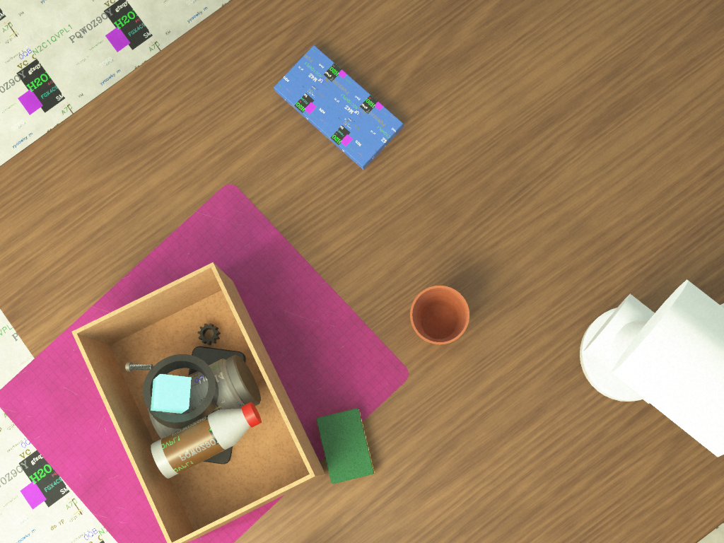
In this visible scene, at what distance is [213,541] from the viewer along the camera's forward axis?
1.694 meters

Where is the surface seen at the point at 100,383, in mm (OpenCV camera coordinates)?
(-331, 142, 1566)

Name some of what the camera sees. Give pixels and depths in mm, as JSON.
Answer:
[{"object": "bolt", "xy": [131, 366], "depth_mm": 1622}, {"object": "bottle", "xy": [203, 439], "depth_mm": 1565}]

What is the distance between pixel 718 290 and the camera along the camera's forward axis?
1.714 m

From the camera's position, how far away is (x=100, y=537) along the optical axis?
2349 millimetres

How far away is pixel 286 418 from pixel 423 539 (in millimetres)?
288

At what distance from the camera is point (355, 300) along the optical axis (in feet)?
5.694

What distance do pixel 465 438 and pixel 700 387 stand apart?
2.522 feet

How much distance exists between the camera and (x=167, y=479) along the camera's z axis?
5.536ft

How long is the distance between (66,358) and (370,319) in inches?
17.04

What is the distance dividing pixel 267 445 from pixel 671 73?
0.776 meters

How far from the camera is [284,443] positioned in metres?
1.707

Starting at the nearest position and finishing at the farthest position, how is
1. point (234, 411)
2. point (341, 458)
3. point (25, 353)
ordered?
1. point (234, 411)
2. point (341, 458)
3. point (25, 353)

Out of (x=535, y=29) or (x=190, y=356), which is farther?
(x=535, y=29)

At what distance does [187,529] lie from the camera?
5.433ft

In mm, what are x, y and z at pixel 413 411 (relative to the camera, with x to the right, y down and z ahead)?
(71, 193, 1709)

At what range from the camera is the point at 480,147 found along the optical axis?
176.0 centimetres

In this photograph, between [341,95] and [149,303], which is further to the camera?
[341,95]
